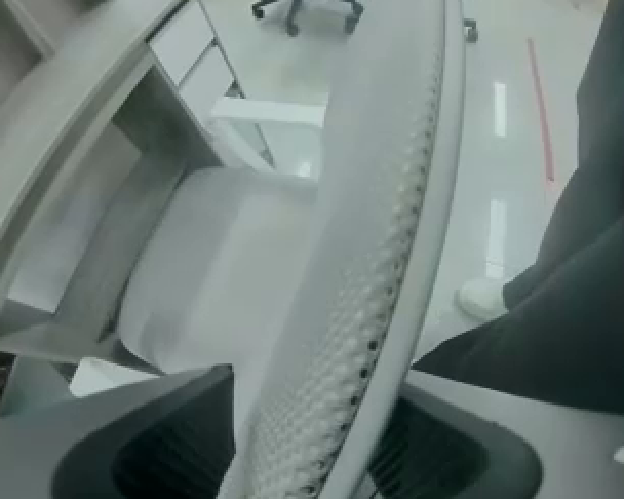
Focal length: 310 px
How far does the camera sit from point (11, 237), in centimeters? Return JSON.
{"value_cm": 36.3}

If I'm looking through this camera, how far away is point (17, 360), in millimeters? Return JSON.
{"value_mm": 714}

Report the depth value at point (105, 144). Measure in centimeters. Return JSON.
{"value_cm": 83.3}

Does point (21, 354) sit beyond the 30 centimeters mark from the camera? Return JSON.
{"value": true}

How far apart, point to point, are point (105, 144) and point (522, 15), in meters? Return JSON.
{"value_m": 2.158}

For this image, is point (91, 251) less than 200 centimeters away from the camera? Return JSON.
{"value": true}

